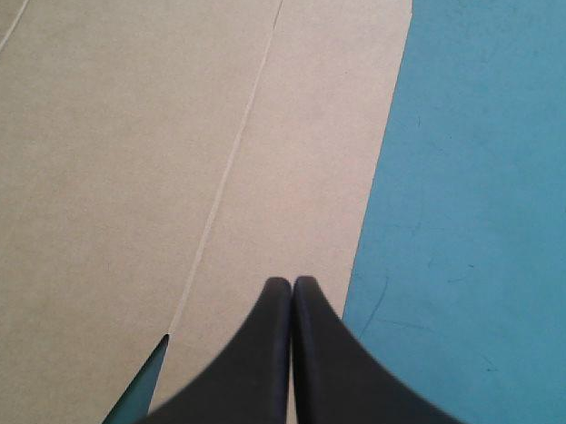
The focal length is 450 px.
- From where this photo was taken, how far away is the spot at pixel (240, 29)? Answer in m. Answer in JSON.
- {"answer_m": 0.335}
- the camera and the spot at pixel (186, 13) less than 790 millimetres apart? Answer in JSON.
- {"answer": true}
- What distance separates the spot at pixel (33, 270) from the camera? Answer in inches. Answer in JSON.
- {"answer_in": 11.2}
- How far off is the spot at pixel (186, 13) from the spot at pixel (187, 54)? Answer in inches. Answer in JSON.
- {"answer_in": 1.4}
